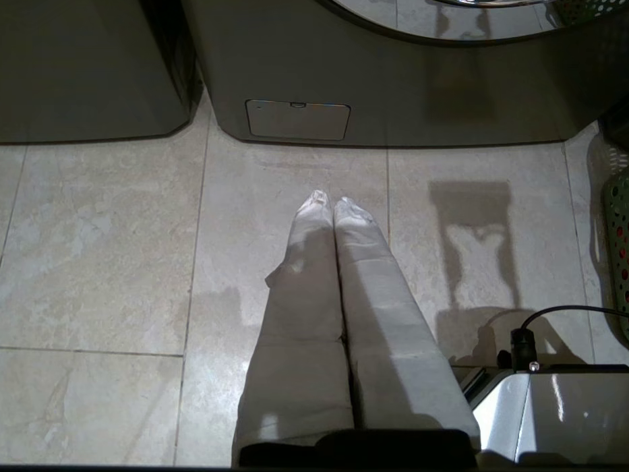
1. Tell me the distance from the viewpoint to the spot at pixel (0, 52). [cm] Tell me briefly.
The range from the camera to the spot at pixel (0, 52) is 53.5cm.
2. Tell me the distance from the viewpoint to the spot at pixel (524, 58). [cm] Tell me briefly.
The range from the camera to the spot at pixel (524, 58) is 57.9cm.
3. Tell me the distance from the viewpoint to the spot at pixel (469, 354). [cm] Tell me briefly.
The range from the camera to the spot at pixel (469, 354) is 71.8cm.
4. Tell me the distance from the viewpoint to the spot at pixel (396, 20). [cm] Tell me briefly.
The range from the camera to the spot at pixel (396, 20) is 49.0cm.
